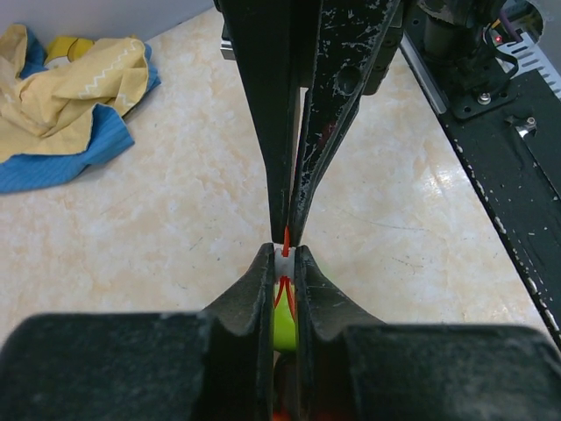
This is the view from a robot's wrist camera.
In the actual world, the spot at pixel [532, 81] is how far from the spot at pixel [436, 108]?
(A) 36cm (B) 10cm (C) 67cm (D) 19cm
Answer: (B) 10cm
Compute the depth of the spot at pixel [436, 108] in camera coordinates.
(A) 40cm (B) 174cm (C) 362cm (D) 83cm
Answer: (A) 40cm
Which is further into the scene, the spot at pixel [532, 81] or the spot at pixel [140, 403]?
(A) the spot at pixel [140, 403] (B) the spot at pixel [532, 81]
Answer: (B) the spot at pixel [532, 81]
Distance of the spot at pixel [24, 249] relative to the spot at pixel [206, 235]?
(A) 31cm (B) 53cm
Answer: (A) 31cm
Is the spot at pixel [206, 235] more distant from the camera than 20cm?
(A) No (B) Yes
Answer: (B) Yes
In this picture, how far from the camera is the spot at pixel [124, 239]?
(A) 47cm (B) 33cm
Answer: (A) 47cm
